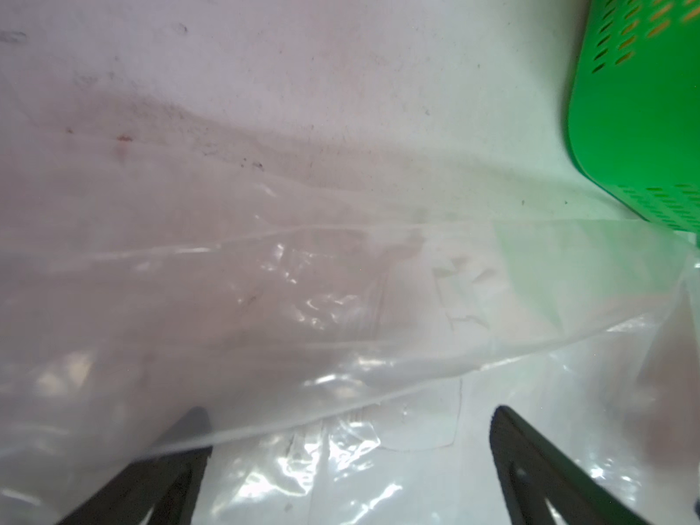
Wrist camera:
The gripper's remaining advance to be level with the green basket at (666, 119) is 7.1 cm.
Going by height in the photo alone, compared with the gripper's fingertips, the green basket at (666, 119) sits higher.
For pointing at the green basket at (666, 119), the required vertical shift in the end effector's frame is up.
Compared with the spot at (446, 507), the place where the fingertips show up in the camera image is higher.
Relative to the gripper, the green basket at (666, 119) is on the right.
